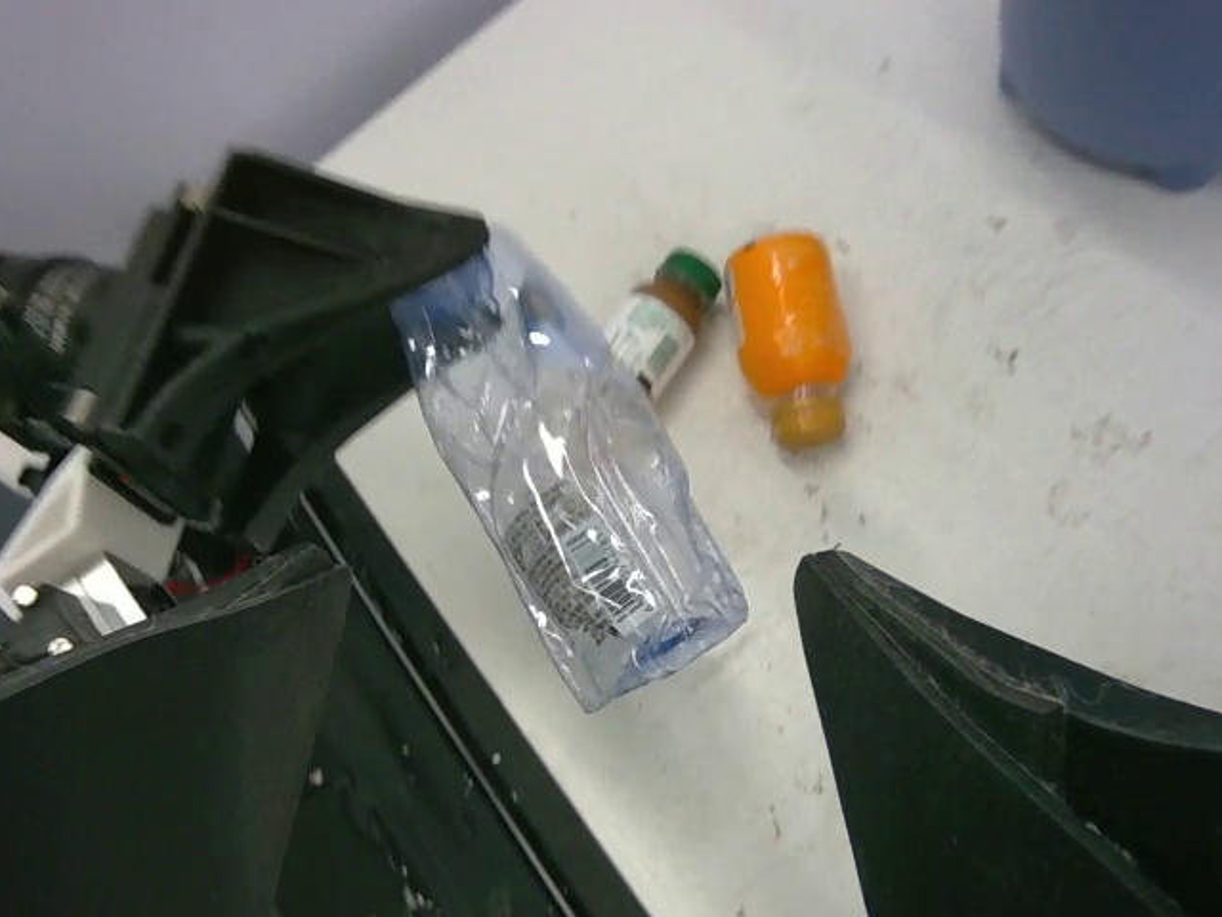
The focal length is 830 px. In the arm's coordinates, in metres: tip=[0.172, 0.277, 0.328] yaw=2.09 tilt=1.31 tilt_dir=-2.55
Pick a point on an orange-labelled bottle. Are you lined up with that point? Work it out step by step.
Orange-labelled bottle: at (795, 354)
Where the gripper would land if lowered straight down: (643, 631)
Gap right in the picture ≈ 0.045 m
Gap up in the picture ≈ 0.193 m
Picture right, in the arm's axes = (cos(yaw), sin(yaw)) = (cos(2.09), sin(2.09)) = (-0.496, 0.868)
Picture up, in the arm's axes = (-sin(yaw), cos(yaw)) = (-0.868, -0.496)
Move = gap right × picture right + gap up × picture up = 0.045 × (-0.496, 0.868) + 0.193 × (-0.868, -0.496) = (-0.190, -0.057) m
Goal = tip + move = (0.172, 0.277) + (-0.190, -0.057) = (-0.018, 0.220) m
Distance to move = √((-0.190)² + (-0.057)²) = 0.198 m
Lined up (within 0.02 m)? 0.198 ≥ 0.02, so no
